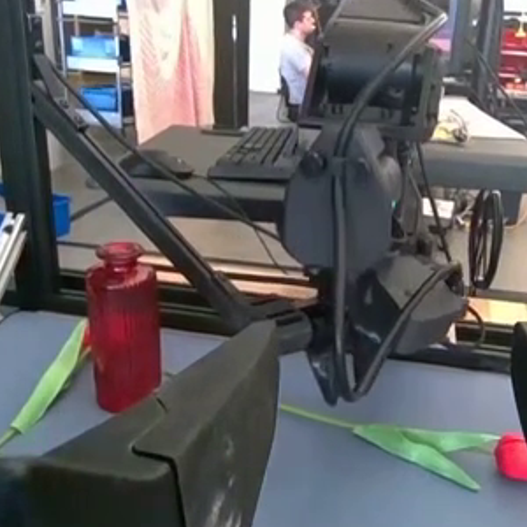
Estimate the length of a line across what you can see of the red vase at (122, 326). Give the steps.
Actual size ~ 5.2 cm
Edge pixels: (88, 328), (158, 325)
Size in pixels = sqrt((158 - 88)**2 + (328 - 325)**2) = 70 px
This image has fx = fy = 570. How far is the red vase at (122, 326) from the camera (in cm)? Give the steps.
Depth = focal length * actual size / size in pixels = 570 * 5.2 / 70 = 42.3 cm
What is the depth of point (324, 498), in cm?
39.0
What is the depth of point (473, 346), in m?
0.572
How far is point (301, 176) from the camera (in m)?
0.319
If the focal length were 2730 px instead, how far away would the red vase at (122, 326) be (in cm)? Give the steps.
Depth = focal length * actual size / size in pixels = 2730 * 5.2 / 70 = 202.8 cm
